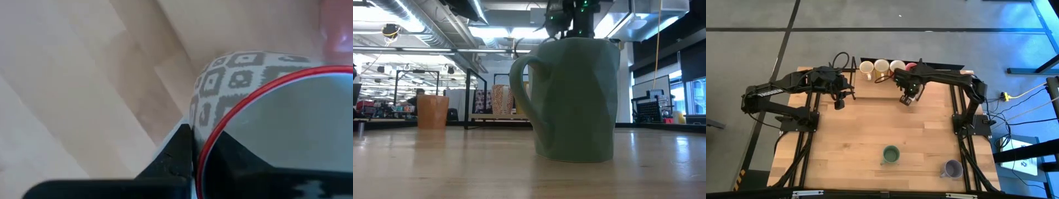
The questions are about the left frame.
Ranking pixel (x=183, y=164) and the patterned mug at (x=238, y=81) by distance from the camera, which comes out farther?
the patterned mug at (x=238, y=81)
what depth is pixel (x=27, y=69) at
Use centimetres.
21.8 centimetres
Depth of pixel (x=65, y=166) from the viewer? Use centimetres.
25.4 centimetres
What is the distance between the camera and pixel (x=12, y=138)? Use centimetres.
23.8 centimetres
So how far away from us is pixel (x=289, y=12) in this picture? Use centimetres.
17.9 centimetres
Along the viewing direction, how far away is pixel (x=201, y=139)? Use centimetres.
8.8 centimetres
